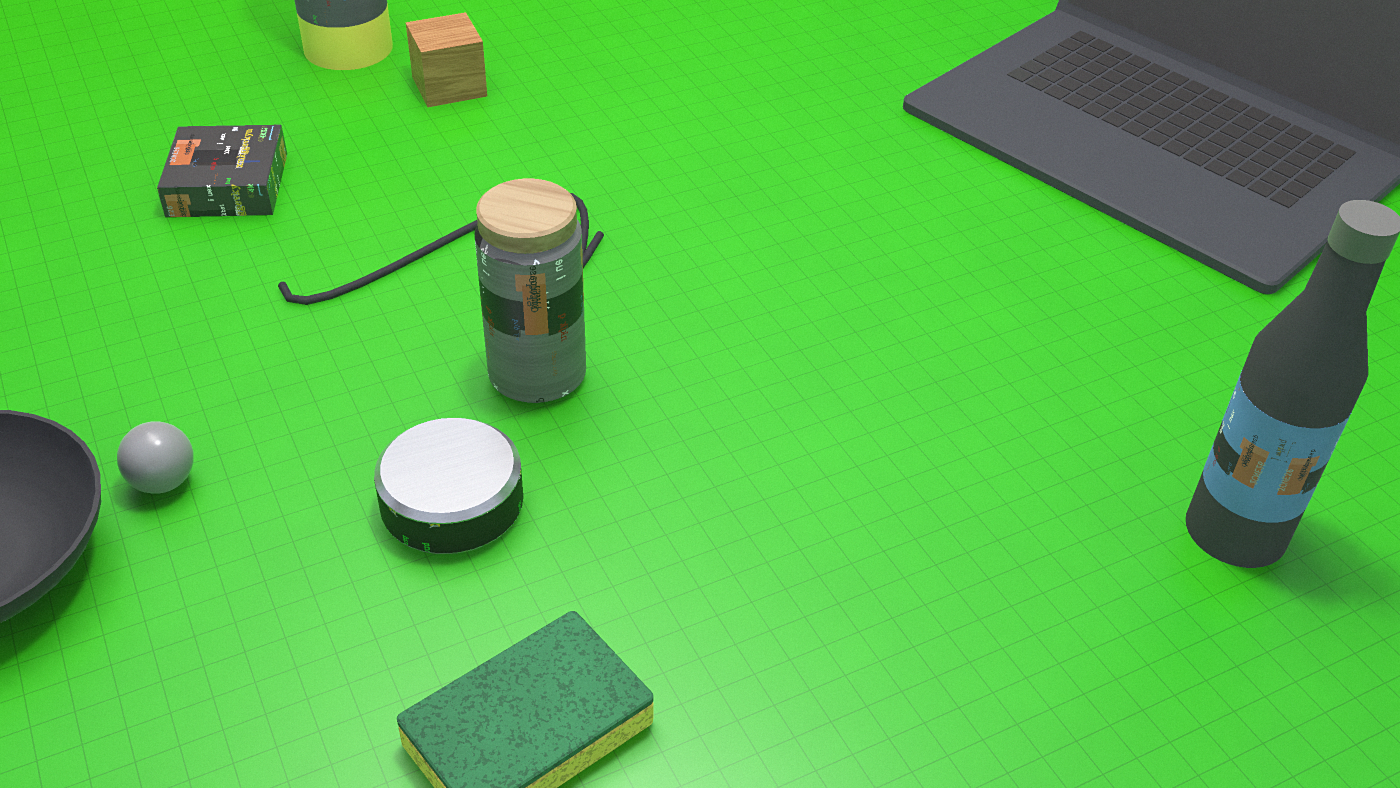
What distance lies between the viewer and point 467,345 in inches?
37.82

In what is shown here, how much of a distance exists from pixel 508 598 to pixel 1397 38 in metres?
0.830

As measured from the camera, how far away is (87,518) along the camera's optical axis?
0.809 metres

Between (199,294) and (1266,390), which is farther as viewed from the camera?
(199,294)

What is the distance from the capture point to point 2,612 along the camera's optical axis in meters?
0.742

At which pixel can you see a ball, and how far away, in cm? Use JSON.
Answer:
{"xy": [155, 457], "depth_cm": 82.7}

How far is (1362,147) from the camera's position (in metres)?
1.150

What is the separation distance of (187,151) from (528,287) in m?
0.377

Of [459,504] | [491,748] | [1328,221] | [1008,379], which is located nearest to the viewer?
[491,748]

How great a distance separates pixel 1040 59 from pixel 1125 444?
45.9 centimetres

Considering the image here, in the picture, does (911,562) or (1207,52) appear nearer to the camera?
(911,562)

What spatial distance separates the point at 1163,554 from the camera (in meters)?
0.843

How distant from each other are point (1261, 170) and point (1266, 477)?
1.374ft

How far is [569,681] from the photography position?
0.735 m

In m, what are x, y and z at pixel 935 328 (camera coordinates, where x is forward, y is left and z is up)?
(0.988, -0.163, 0.045)

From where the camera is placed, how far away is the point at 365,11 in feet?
3.895

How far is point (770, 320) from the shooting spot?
98.9 cm

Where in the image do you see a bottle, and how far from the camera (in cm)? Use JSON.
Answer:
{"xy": [1293, 398], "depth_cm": 74.9}

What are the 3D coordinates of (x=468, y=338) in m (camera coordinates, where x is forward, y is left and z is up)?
(0.966, 0.157, 0.038)
